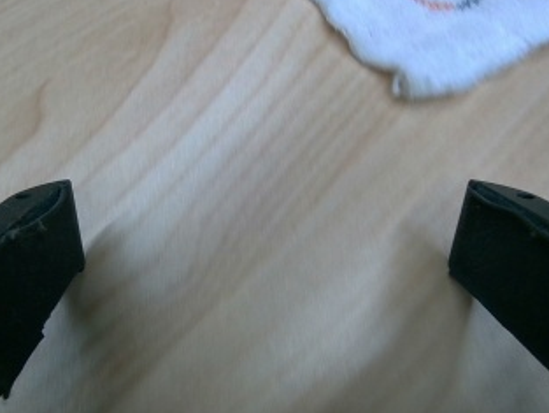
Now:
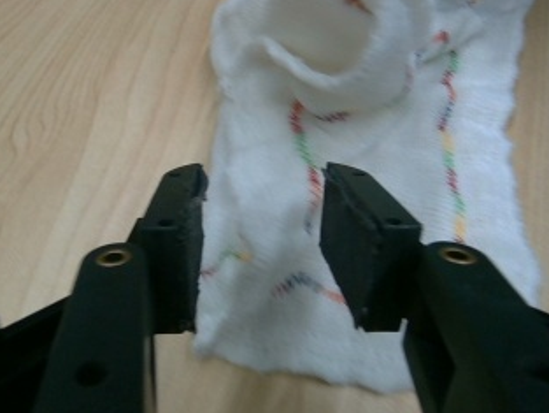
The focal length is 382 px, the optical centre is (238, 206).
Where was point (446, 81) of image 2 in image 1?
out of view
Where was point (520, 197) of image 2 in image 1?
out of view
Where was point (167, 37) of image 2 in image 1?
out of view
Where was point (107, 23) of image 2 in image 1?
out of view
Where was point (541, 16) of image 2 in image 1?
out of view
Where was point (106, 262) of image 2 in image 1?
on the gripper
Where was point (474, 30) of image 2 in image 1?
out of view
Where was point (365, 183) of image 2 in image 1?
on the gripper
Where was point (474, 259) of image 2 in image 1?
on the gripper
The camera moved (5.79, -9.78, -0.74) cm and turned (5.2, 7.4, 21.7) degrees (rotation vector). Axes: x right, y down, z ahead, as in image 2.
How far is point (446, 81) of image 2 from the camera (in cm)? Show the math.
Same point in image 1: out of view, so can't triangulate
Estimated depth ≈ 18.8 cm
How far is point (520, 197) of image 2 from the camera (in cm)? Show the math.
Same point in image 1: out of view, so can't triangulate
Estimated depth ≈ 15.8 cm
